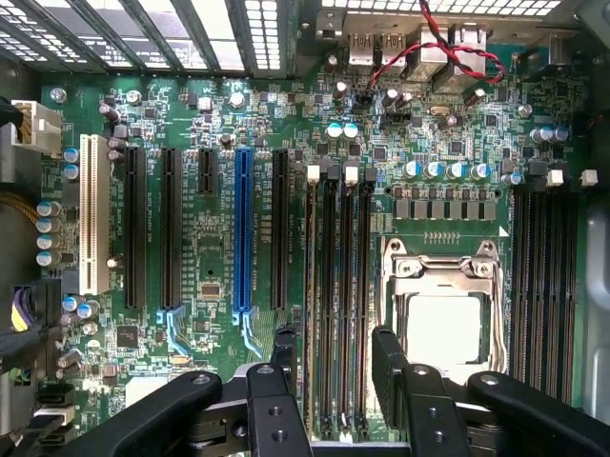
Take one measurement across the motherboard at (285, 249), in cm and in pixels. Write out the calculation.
True span ≈ 31.4 cm
Endpoints: (40, 262), (582, 235)
Span in pixels = √((582 − 40)² + (262 − 235)²) = 543 px
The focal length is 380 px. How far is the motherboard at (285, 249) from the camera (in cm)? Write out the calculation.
Depth = focal length × true span ÷ span in pixels = 380 × 31.4 ÷ 543 = 22.0 cm
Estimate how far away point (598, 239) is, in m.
0.222
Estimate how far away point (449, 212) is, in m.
0.216
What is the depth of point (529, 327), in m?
0.224
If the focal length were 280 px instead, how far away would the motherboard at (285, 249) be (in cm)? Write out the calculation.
Depth = focal length × true span ÷ span in pixels = 280 × 31.4 ÷ 543 = 16.2 cm
